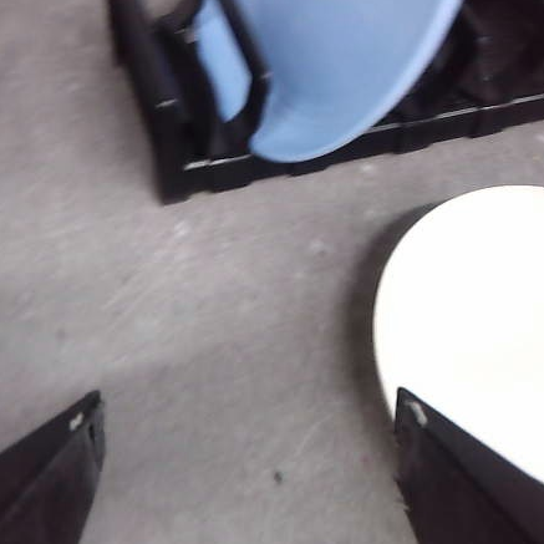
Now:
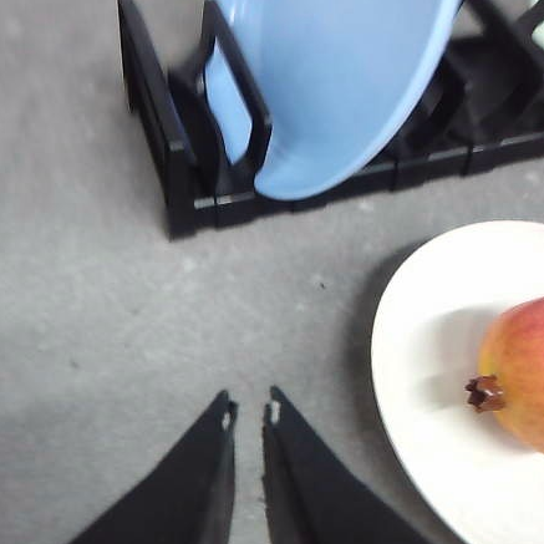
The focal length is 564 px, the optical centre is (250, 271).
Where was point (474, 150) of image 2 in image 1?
[485, 109]
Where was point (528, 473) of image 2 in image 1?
[531, 448]
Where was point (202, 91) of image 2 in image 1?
[194, 44]
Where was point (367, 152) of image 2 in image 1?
[376, 110]
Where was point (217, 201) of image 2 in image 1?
[210, 163]
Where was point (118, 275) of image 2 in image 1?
[107, 241]
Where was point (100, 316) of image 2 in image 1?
[87, 284]
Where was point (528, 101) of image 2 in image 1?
out of view
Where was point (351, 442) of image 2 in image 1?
[350, 416]
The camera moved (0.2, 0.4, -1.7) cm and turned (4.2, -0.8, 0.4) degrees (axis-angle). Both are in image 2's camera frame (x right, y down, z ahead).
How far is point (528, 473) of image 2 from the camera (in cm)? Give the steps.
Match in image 1: (531, 448)
Lens distortion: small
With the camera's turn undone = (531, 448) rotated by (-4.2, 0.8, -0.4) degrees = (550, 494)
Shift in x = 550 − 528 = 22 px
Pixels from centre = 550 − 250 = 300 px
Depth = (focal length × move right − pixels from centre × move ahead) / shift = (564 × 0.2 − 300 × (-1.7)) / 22 = (112.8 − (-510)) / 22 = 622.8 / 22 = 28.3 cm
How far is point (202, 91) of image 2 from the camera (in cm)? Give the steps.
Match in image 1: (194, 44)
Lens distortion: small
With the camera's turn undone = (194, 44) rotated by (-4.2, 0.8, -0.4) degrees = (202, 91)
Shift in x = 202 − 202 = 0 px, too small to triangulate
Estimated depth ≈ 37.6 cm
